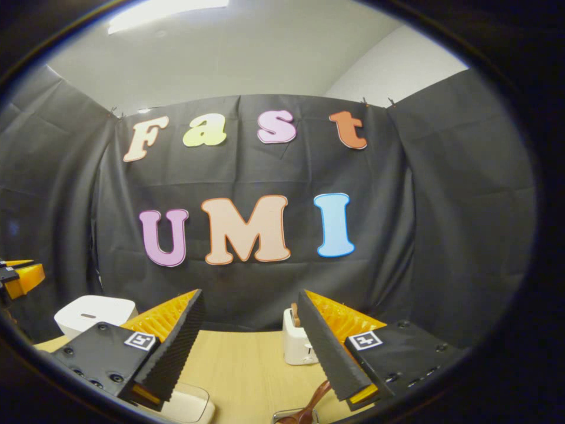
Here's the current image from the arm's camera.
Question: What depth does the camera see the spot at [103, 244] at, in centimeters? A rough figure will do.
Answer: 63 centimetres.

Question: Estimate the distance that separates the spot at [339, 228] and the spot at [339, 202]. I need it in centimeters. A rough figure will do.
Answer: 13 centimetres.

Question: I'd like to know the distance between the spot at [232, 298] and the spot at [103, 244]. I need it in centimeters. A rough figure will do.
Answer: 75 centimetres.

